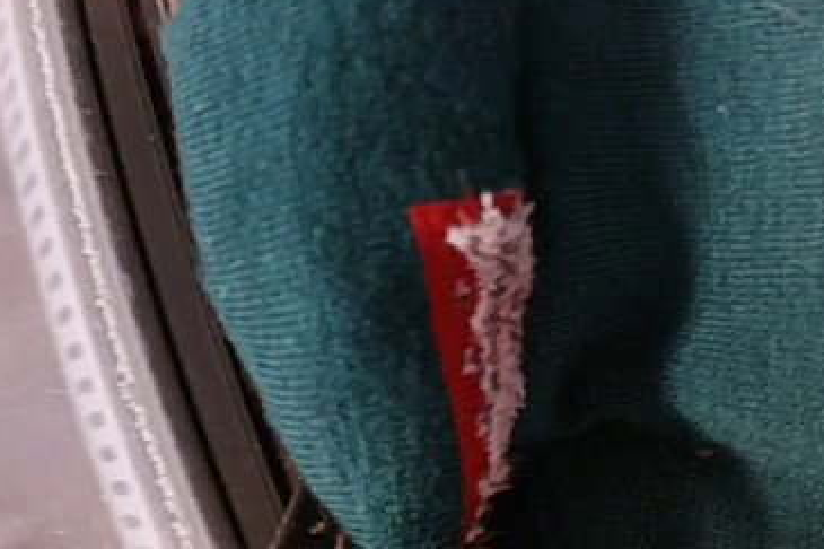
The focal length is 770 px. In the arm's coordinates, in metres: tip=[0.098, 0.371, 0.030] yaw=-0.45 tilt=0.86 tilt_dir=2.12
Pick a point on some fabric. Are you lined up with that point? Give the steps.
Fabric: at (748, 324)
Going straight down, the gripper lands at: (496, 421)
Offset right in the image ~ 0.030 m
Offset up in the image ~ 0.020 m
Image right, in the arm's axes = (cos(yaw), sin(yaw)) = (cos(-0.45), sin(-0.45)) = (0.900, -0.435)
Image up, in the arm's axes = (-sin(yaw), cos(yaw)) = (0.435, 0.900)
Move = offset right * image right + offset up * image up = 0.030 * (0.900, -0.435) + 0.020 * (0.435, 0.900) = (0.036, 0.005) m
New position = tip + move = (0.098, 0.371) + (0.036, 0.005) = (0.134, 0.376) m
Distance to move = sqrt(0.036**2 + 0.005**2) = 0.036 m
Lined up (within 0.02 m)? 0.036 >= 0.02, so no
